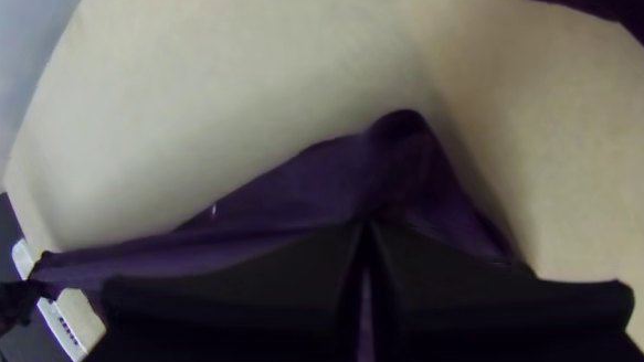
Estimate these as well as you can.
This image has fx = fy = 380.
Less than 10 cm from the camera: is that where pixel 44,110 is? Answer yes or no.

no

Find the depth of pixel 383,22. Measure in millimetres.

158 mm

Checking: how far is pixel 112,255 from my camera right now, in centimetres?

34.7 cm

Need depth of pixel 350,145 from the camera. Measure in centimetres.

18.1 cm

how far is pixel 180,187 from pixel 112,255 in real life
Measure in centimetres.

16.6 cm

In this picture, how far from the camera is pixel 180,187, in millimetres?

258 mm

